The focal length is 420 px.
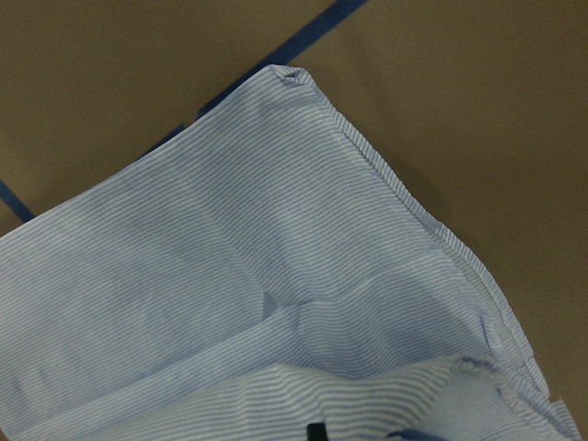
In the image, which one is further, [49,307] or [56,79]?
[49,307]

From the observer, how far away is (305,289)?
0.258 m

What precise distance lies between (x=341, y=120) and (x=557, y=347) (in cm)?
20.7

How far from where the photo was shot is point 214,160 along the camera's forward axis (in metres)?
0.246

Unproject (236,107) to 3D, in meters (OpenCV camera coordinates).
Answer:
(-0.032, -0.062, 0.234)

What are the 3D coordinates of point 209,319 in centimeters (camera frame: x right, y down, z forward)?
(-5.5, 6.5, 27.4)

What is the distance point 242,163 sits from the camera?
24.6cm

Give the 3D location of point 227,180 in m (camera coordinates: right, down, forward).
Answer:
(-0.040, -0.023, 0.249)

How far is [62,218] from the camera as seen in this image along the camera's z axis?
0.257m

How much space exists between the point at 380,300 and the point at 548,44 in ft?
0.550

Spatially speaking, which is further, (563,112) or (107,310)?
(107,310)

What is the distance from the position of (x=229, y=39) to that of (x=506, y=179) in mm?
178

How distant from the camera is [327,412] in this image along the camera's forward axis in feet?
0.592

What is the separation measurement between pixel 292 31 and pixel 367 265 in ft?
0.456

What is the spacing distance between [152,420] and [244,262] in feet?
0.322

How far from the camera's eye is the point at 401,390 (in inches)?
7.58

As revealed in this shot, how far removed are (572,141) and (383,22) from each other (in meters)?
0.126

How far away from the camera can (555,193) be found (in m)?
0.249

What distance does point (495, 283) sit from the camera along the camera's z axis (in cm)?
25.6

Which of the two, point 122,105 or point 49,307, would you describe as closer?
point 122,105

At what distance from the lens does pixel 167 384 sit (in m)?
0.283
